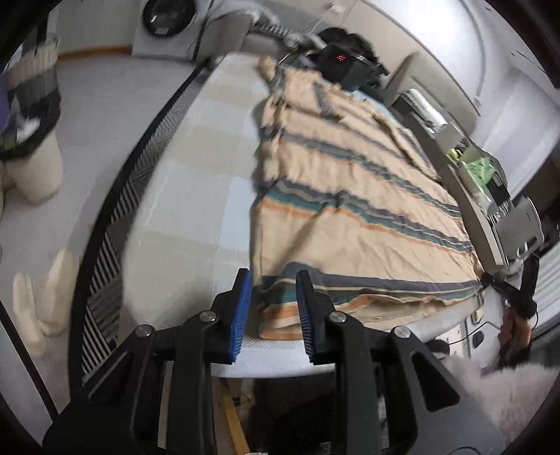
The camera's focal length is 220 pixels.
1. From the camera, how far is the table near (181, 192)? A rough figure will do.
approximately 186 mm
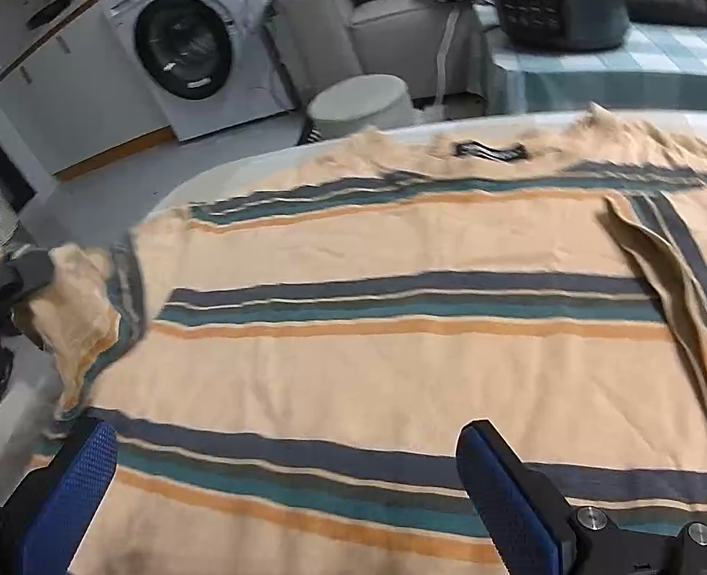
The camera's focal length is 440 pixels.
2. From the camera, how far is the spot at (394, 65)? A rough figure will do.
approximately 1396 mm
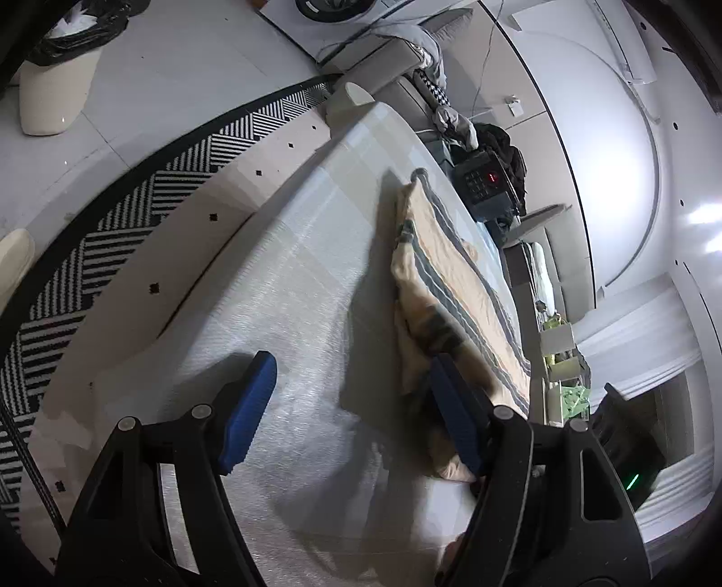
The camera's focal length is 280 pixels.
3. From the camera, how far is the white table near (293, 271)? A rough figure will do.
approximately 147 mm
